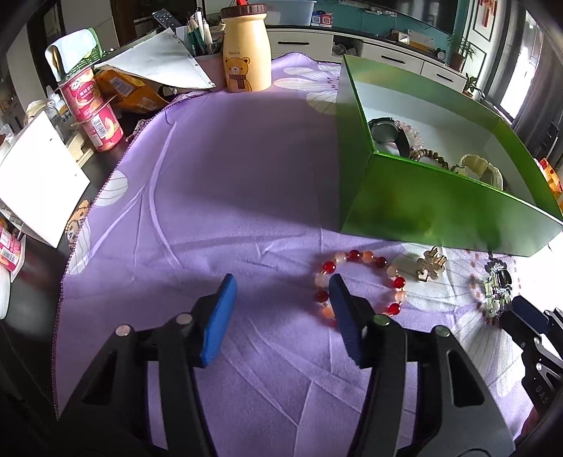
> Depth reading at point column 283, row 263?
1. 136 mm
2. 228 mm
1
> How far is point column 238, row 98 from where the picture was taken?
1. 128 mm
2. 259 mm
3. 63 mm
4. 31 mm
2
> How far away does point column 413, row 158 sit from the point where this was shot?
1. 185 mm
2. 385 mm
1
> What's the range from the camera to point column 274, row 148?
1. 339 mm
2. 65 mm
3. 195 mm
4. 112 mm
3
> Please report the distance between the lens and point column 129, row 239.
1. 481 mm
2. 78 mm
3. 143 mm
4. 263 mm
3
